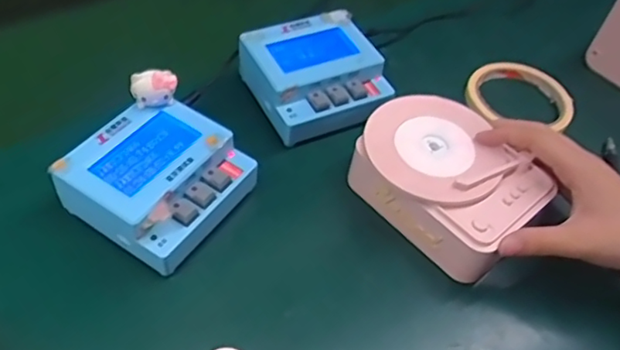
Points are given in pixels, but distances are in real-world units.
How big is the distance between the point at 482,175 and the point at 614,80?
0.855 feet

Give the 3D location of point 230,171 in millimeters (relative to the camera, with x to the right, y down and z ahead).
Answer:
(-57, -3, 418)

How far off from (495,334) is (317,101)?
0.715ft

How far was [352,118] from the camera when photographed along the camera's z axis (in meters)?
0.474

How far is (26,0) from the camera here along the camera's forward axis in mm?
715

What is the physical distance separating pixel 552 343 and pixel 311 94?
253 millimetres

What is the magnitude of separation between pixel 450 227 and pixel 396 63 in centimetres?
22.8

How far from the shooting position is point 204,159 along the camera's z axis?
1.305 feet

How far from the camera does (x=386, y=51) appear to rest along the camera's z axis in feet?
1.874

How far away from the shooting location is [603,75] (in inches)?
22.65

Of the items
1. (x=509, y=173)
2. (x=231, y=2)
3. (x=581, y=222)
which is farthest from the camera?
(x=231, y=2)

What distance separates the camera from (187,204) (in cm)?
38.7

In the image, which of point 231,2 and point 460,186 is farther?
point 231,2

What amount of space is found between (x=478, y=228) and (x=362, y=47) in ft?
0.630

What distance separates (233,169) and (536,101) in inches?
12.25

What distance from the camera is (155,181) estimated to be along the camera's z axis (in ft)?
1.253

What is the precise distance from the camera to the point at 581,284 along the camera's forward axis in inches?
16.48

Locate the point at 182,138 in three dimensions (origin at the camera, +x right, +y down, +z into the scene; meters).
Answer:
(-0.091, -0.026, 0.412)

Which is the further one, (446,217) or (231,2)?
(231,2)

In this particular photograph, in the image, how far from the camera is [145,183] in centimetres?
38.5

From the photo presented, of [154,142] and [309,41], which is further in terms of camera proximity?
[309,41]

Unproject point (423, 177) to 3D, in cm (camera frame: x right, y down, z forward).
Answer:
(7.8, 0.2, 39.9)

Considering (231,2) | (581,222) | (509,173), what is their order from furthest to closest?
1. (231,2)
2. (509,173)
3. (581,222)
